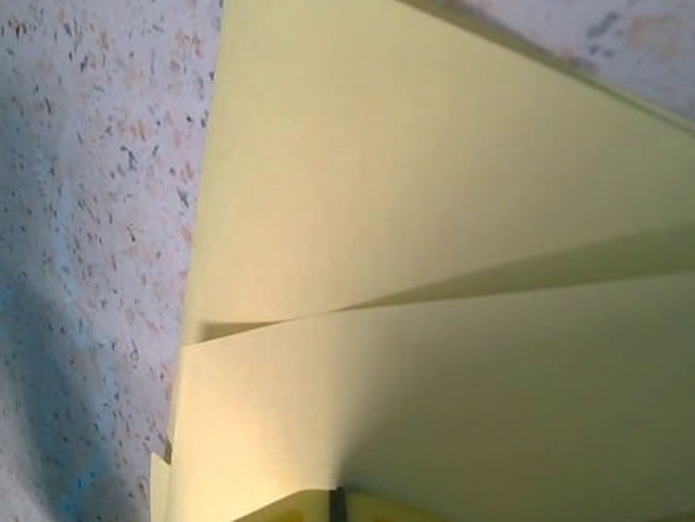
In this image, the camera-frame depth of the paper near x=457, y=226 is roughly 0.066 metres.
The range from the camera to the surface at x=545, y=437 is 0.065 metres.
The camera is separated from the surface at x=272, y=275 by 0.089 metres.
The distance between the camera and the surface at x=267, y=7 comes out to 0.078 metres.
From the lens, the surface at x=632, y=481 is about 0.059 metres away.
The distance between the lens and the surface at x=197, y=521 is 0.127 metres.
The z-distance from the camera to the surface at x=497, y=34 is 0.060 metres.
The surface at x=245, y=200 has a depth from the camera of 0.089 metres.
